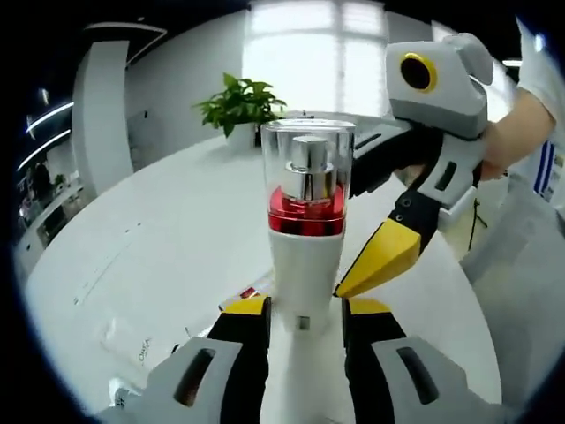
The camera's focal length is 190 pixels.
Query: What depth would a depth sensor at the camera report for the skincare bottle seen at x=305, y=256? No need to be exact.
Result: Looks like 9 cm.
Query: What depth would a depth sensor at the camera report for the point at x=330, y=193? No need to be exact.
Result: Looks like 8 cm.
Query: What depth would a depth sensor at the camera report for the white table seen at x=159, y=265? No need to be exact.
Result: Looks like 21 cm.
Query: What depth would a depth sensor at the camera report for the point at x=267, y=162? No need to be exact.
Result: Looks like 8 cm.
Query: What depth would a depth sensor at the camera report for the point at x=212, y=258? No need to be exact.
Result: Looks like 23 cm.
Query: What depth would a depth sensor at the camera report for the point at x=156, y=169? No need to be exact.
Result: Looks like 66 cm.
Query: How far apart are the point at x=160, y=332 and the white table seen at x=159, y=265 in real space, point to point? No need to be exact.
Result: approx 11 cm
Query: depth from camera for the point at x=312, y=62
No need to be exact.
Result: Its depth is about 152 cm.
